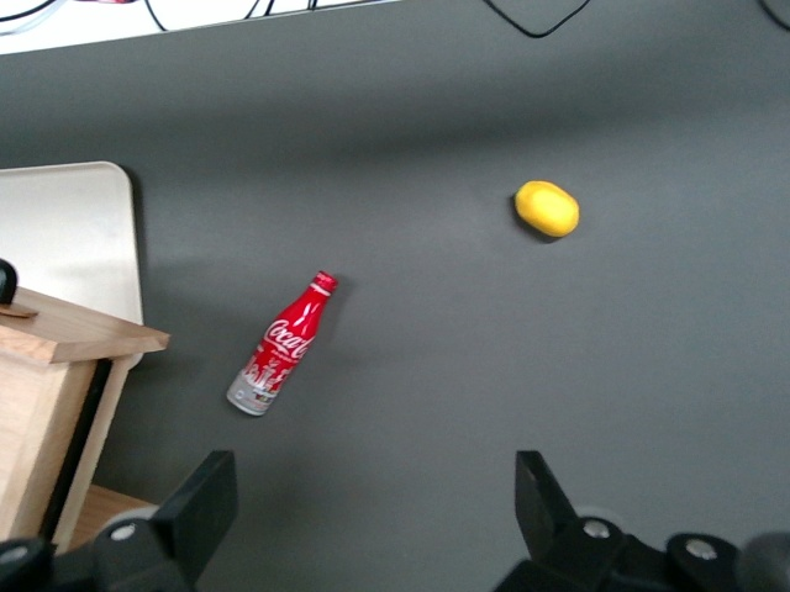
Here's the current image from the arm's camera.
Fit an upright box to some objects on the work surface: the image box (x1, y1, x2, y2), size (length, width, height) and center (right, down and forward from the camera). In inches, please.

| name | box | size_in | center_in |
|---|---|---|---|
| yellow lemon | [515, 180, 579, 238] | [3.1, 2.1, 1.9] | [7.2, -4.1, 22.7] |

